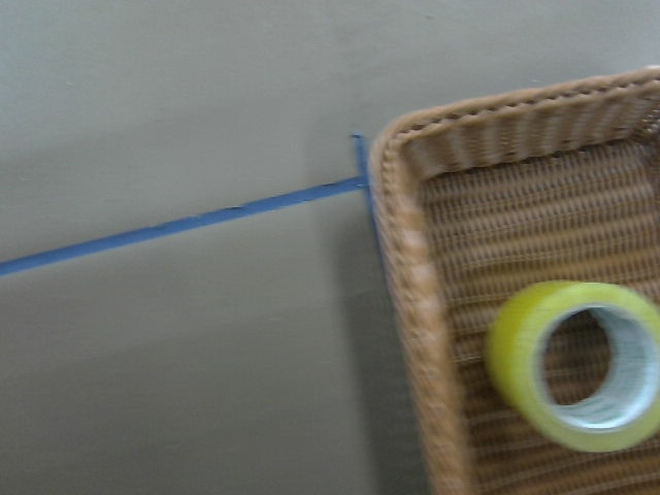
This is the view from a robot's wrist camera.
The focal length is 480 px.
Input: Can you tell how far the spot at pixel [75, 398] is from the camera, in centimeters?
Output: ~36.4 cm
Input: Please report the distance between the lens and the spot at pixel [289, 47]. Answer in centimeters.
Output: ~36.8 cm
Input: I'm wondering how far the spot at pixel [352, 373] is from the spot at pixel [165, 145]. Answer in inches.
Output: ~8.8 in
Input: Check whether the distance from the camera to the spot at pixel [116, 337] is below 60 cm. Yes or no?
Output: yes
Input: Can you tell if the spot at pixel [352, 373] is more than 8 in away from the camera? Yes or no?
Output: yes
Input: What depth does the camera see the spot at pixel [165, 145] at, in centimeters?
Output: ~36.7 cm
